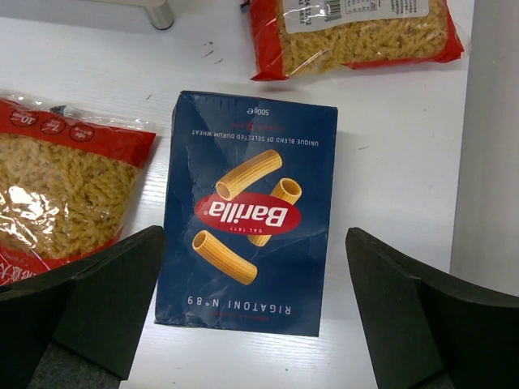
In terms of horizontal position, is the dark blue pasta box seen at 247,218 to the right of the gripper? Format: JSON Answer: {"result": false}
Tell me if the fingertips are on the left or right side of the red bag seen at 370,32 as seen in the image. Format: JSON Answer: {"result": "left"}
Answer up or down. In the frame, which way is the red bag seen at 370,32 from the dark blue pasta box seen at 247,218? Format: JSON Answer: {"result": "up"}
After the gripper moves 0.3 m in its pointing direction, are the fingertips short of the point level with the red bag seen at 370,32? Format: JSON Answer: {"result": false}
